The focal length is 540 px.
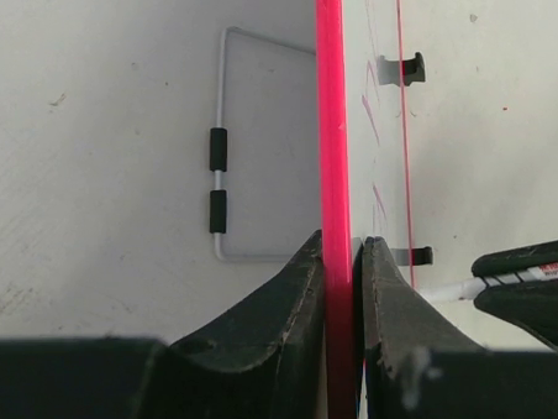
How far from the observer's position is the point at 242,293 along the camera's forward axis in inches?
13.53

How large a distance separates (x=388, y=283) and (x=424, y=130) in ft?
1.212

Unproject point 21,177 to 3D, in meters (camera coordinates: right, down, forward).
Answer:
(-0.125, -0.017, 0.288)

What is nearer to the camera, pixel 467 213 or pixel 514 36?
pixel 467 213

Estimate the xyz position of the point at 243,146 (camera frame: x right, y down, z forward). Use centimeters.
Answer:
(-2.1, -4.1, 35.5)

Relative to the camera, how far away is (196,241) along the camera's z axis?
1.089 feet

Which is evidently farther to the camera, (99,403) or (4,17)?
(4,17)

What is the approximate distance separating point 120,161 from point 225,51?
0.101 metres

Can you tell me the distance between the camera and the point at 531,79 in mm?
550

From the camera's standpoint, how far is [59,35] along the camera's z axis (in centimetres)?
30.3

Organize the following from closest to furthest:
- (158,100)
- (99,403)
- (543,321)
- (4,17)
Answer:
(99,403)
(543,321)
(4,17)
(158,100)

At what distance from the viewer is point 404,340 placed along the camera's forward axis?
0.249 ft

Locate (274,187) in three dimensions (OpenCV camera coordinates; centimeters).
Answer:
(-0.1, -1.5, 36.3)

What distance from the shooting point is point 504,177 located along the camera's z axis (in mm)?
504

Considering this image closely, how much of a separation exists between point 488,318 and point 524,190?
0.144 metres

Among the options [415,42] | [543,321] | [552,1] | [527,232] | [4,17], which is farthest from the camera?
[552,1]

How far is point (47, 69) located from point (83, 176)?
0.191ft

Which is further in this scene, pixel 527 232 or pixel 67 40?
pixel 527 232

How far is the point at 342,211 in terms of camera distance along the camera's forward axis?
11.2cm

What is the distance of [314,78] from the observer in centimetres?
39.1

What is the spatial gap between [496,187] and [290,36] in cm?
25.5

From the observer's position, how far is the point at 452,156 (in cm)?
46.3

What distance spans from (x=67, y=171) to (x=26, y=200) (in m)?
0.024
